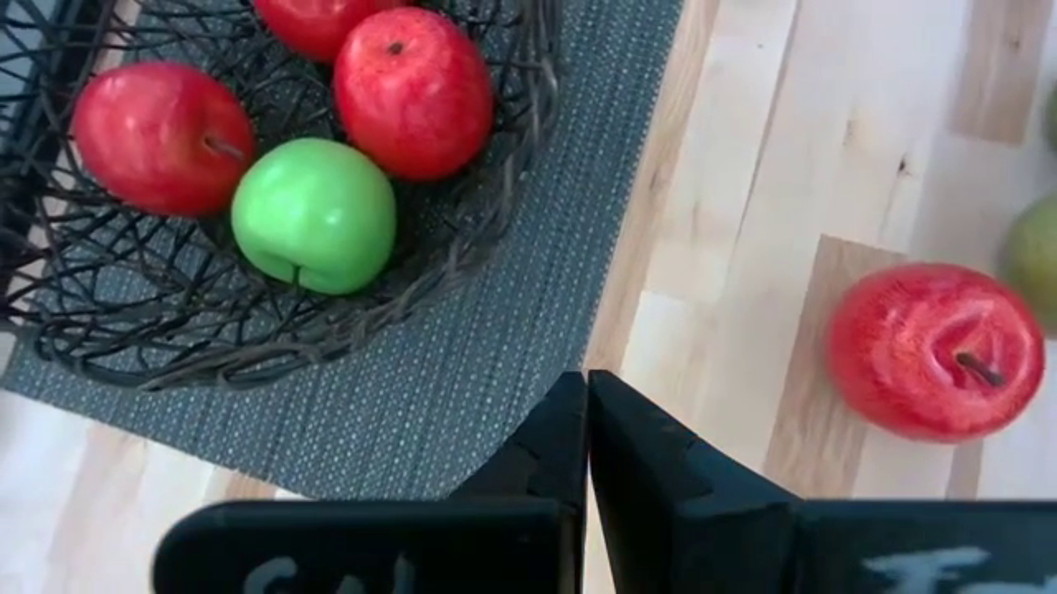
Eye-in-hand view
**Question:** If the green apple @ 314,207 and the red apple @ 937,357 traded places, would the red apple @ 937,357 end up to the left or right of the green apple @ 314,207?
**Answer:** left

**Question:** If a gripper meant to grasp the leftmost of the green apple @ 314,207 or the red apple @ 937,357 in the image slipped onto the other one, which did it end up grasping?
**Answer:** the red apple

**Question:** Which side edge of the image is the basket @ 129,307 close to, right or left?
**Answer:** left

